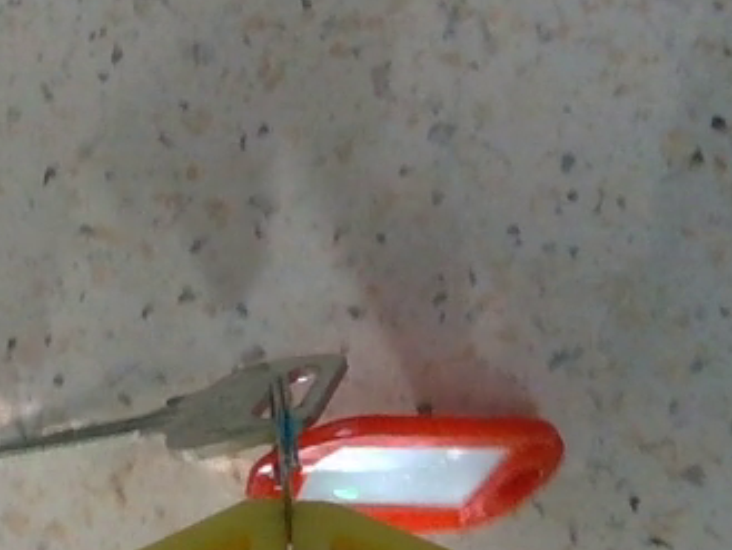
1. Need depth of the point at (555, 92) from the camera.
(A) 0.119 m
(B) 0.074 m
A
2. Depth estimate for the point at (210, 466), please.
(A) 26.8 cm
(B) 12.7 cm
B
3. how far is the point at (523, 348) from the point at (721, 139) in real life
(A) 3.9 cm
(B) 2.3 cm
A
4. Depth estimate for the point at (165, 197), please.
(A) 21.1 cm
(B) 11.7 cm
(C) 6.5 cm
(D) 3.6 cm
B
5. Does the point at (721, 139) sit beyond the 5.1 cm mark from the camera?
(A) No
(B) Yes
B
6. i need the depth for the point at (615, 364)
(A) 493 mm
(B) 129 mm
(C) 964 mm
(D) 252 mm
B
